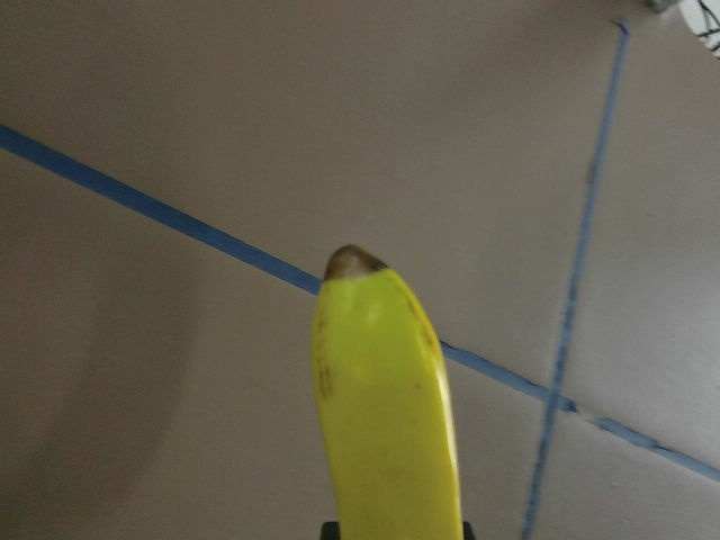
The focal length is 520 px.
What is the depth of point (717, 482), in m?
0.409
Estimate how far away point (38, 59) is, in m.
0.249
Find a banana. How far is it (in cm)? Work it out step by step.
Position in the image: (378, 365)
Edges: (317, 403), (447, 387)
Apparent size = √((447 - 317)² + (403 - 387)²) = 131 px
True size ≈ 3.4 cm
Depth = focal length × true size / apparent size = 520 × 3.4 / 131 = 13.5 cm
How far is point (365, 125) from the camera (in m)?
0.318
